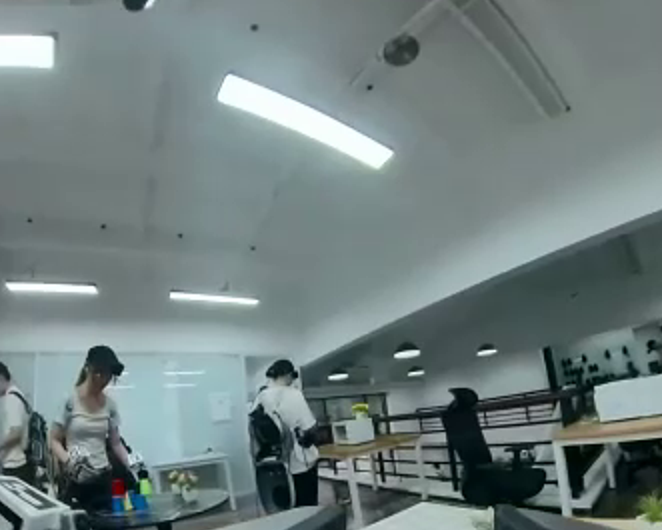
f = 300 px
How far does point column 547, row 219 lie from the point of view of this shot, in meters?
2.246
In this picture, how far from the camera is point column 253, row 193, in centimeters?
394.4
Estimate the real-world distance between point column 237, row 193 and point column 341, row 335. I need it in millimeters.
2466
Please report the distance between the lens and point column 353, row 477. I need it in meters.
2.230
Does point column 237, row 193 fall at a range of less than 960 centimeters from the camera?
Yep
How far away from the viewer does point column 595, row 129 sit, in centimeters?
203.3
